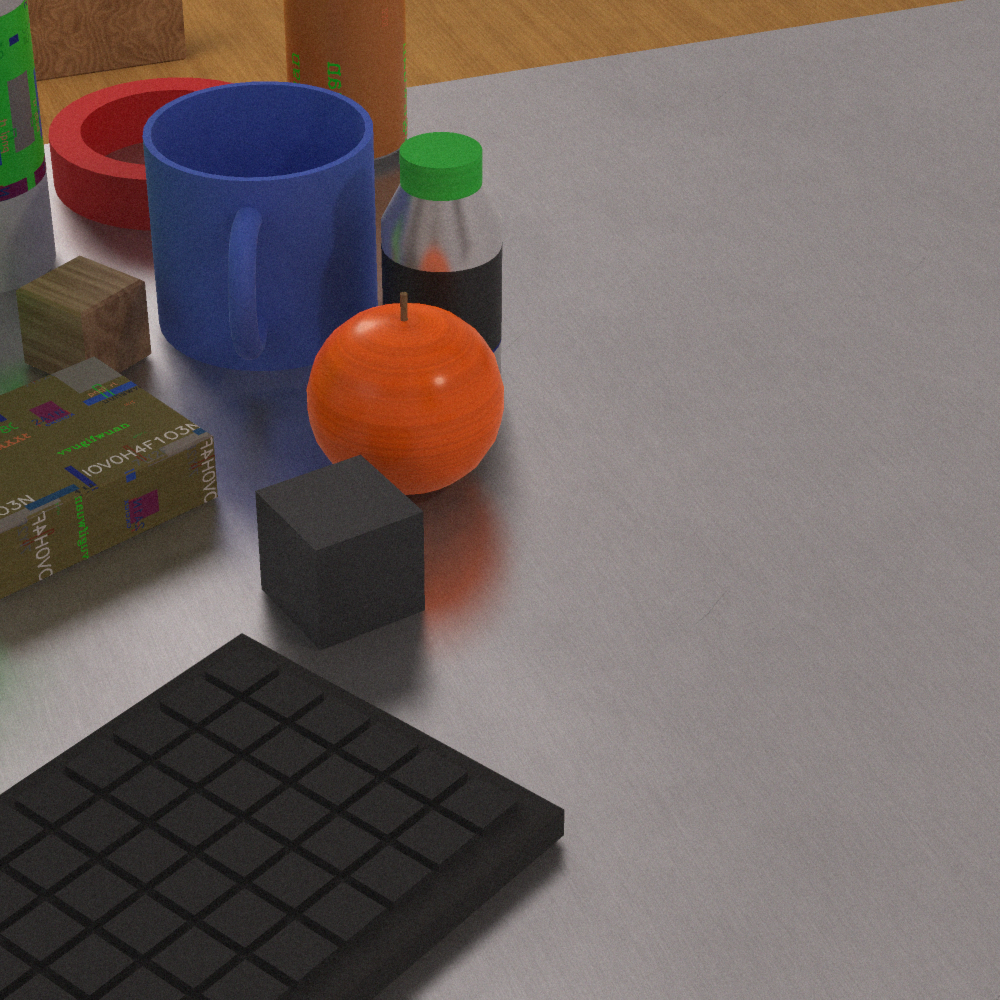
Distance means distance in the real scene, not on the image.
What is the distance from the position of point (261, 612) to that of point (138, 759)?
0.099 metres

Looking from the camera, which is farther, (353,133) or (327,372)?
(353,133)

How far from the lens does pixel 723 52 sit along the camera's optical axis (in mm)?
1145

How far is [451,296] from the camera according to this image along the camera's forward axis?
850 millimetres

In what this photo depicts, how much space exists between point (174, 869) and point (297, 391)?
27.6cm

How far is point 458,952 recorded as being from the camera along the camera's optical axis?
2.100 ft

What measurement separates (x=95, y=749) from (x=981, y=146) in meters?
0.557

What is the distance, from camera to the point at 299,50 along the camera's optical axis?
1010mm

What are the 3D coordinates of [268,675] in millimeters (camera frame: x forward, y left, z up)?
(714, 71, -54)

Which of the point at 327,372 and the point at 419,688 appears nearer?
the point at 419,688

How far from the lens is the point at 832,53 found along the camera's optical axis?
1144 mm

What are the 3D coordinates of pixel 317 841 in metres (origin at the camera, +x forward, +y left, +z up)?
(0.652, 0.051, -0.096)

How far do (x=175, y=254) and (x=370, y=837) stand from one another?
306mm

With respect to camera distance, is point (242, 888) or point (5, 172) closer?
point (242, 888)

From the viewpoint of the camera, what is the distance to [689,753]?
710 mm

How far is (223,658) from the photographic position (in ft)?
2.360

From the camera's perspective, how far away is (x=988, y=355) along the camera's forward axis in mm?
906
